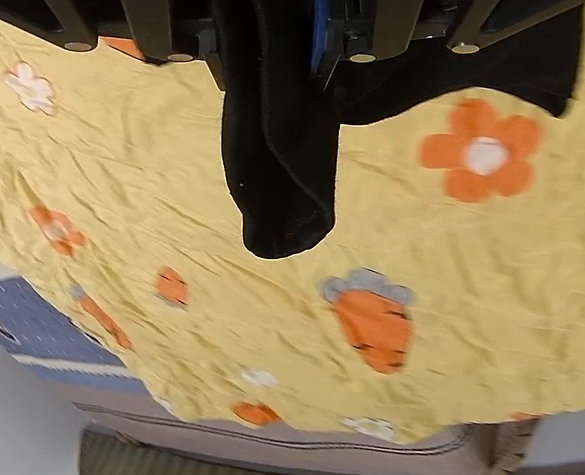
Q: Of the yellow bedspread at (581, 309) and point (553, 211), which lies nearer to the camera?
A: That's point (553, 211).
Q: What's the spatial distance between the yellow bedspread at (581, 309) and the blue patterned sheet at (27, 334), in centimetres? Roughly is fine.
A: Around 119 cm.
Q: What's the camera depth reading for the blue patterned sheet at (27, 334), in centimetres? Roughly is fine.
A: Approximately 107 cm.
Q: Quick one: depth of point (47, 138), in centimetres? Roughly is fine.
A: That's 43 cm.
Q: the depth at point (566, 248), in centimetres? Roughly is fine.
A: It's 35 cm away.
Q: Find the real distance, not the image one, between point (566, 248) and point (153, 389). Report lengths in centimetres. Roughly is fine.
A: Around 84 cm, point to point.
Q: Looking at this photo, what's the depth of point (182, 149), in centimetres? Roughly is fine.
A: Roughly 39 cm.
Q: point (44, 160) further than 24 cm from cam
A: Yes
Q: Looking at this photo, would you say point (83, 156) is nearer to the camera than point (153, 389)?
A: Yes
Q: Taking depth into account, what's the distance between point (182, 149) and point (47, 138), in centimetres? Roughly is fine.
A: Close to 16 cm.
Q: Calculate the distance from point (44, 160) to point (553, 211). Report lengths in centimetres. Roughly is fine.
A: Roughly 50 cm.
